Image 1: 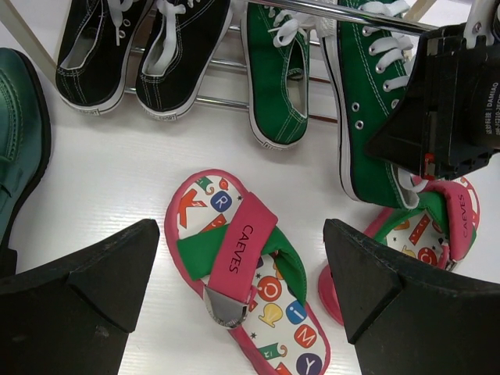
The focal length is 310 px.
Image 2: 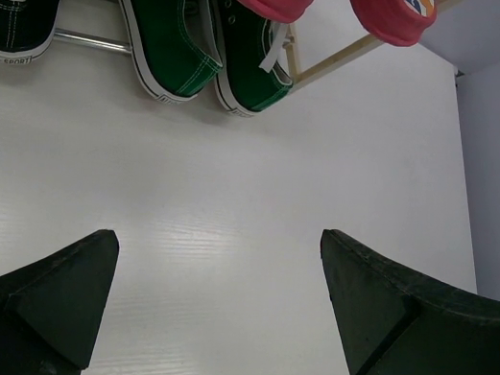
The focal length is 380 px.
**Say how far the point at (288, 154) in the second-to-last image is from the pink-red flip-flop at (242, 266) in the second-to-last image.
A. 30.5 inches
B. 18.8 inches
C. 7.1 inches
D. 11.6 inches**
C

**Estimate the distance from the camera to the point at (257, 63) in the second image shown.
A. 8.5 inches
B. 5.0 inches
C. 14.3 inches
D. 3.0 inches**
C

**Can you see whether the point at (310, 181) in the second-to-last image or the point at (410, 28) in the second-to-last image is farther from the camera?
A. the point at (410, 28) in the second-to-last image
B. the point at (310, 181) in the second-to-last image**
B

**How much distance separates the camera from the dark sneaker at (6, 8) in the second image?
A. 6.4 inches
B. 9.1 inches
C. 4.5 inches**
B

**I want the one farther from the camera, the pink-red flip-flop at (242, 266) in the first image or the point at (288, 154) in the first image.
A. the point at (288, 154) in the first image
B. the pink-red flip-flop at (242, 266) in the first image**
A

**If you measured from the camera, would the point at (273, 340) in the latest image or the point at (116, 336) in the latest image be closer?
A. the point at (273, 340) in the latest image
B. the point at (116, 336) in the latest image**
B

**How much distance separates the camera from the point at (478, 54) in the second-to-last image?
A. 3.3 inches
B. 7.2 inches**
B

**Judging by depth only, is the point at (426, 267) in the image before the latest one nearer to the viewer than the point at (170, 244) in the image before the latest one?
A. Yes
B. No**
A

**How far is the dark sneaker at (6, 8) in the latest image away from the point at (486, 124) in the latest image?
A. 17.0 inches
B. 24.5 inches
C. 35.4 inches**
C

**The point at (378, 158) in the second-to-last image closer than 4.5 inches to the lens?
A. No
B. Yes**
A

